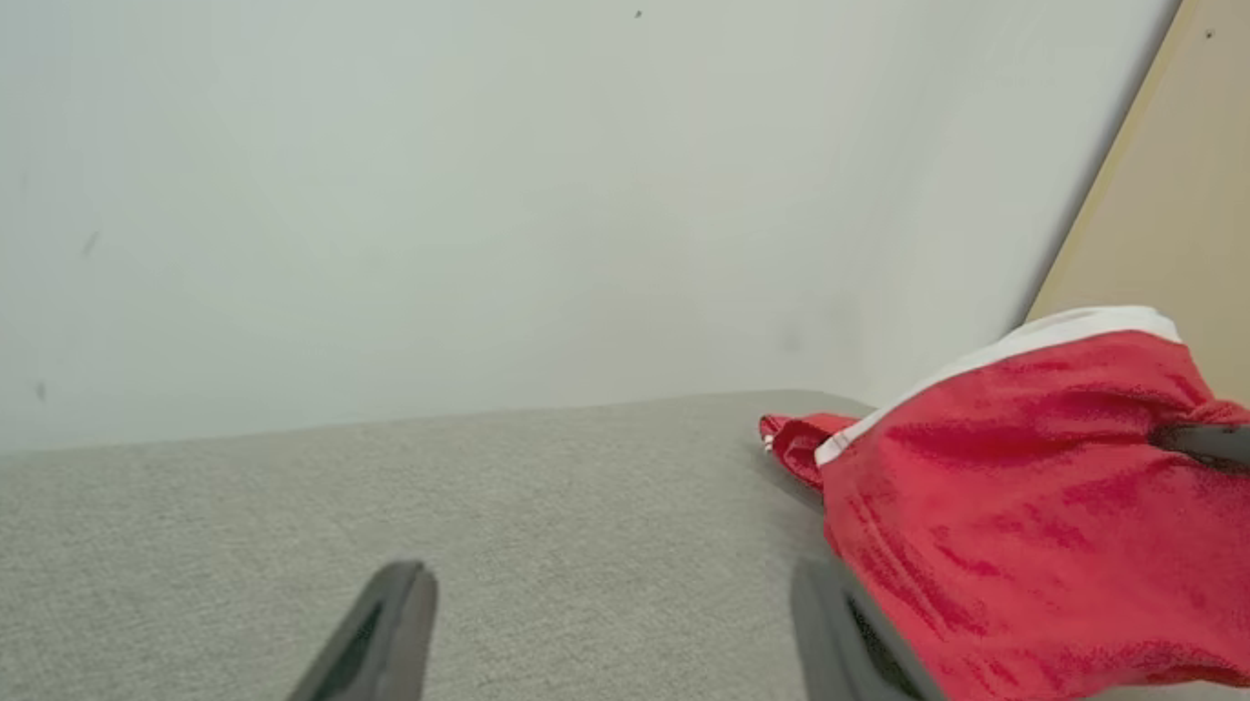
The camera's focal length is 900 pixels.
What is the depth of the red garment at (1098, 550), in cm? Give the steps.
Real size: about 12.3 cm
Endpoints: (1044, 344), (1134, 684)
Apparent size = sqrt((1134 - 1044)^2 + (684 - 344)^2) = 352 px
Depth = focal length * real size / apparent size = 900 * 12.3 / 352 = 31.4 cm
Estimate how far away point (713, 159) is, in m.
0.730
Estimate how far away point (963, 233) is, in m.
1.012
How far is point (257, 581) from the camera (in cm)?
25.2
